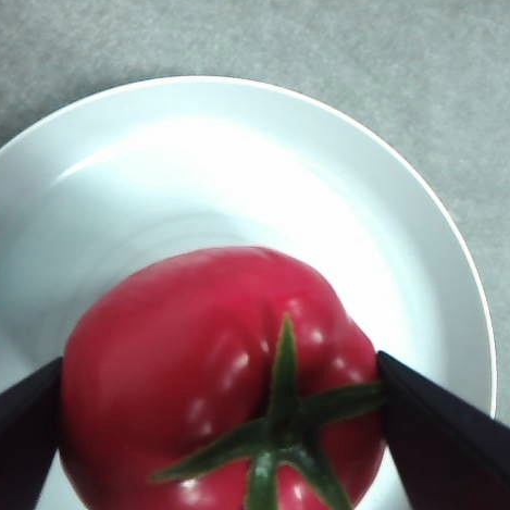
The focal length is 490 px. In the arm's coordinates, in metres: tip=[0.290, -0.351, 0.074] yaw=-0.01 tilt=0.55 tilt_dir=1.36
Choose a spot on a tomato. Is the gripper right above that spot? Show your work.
Tomato: at (173, 358)
Spot straight below the gripper: (227, 368)
Offset right in the picture ≈ -0.014 m
Offset up in the picture ≈ 0.003 m
Picture right, in the arm's axes = (cos(yaw), sin(yaw)) = (cos(-0.01), sin(-0.01)) = (1.000, -0.010)
Picture up, in the arm's axes = (-sin(yaw), cos(yaw)) = (0.010, 1.000)
Move = offset right × picture right + offset up × picture up = -0.014 × (1.000, -0.010) + 0.003 × (0.010, 1.000) = (-0.014, 0.003) m
Target = tip + move = (0.290, -0.351) + (-0.014, 0.003) = (0.276, -0.348) m
Length of the move = √((-0.014)² + 0.003²) = 0.014 m
Lined up (within 0.02 m)? 0.014 < 0.02, so yes
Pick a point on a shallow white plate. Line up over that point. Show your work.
Shallow white plate: at (146, 172)
Spot straight below the gripper: (227, 368)
Offset right in the picture ≈ -0.023 m
Offset up in the picture ≈ 0.064 m
Picture right, in the arm's axes = (cos(yaw), sin(yaw)) = (cos(-0.01), sin(-0.01)) = (1.000, -0.010)
Picture up, in the arm's axes = (-sin(yaw), cos(yaw)) = (0.010, 1.000)
Move = offset right × picture right + offset up × picture up = -0.023 × (1.000, -0.010) + 0.064 × (0.010, 1.000) = (-0.022, 0.064) m
Target = tip + move = (0.290, -0.351) + (-0.022, 0.064) = (0.268, -0.287) m
Length of the move = √((-0.022)² + 0.064²) = 0.068 m
Lined up before moving (within 0.02 m)? 0.068 ≥ 0.02, so no
